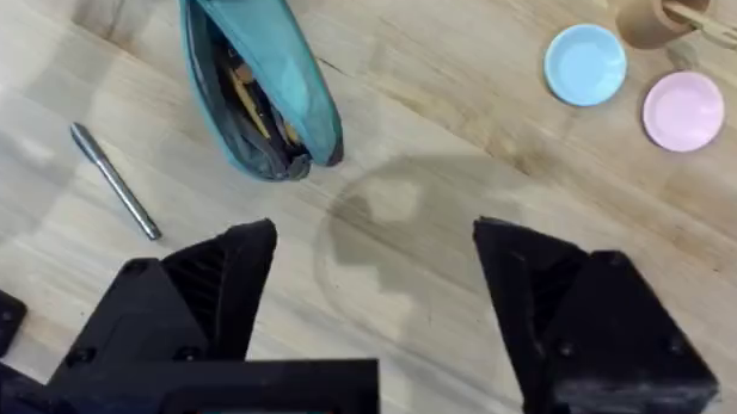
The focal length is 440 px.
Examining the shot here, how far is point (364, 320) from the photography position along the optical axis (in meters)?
0.47

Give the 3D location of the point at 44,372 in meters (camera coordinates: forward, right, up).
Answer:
(0.477, -0.350, -0.180)

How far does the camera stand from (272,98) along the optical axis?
1.201 feet

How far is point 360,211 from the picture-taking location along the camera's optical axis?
456 millimetres

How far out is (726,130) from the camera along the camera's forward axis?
0.44 meters

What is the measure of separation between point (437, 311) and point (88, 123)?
0.41m

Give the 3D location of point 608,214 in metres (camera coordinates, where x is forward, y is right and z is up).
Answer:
(0.451, 0.249, -0.007)

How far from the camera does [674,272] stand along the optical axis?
45.6 cm

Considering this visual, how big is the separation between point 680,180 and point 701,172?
0.02m

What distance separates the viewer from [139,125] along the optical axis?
1.484ft

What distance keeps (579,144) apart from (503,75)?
10.6 cm

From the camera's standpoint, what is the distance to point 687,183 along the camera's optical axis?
0.45 meters

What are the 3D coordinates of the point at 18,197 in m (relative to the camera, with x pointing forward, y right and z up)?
(0.461, -0.367, 0.010)

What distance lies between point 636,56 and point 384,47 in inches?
10.05

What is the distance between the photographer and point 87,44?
44.6 cm

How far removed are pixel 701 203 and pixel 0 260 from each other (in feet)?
2.42

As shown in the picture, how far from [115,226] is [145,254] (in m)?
0.04

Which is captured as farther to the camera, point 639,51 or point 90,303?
point 90,303

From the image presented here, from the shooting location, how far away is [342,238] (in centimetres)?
45.9
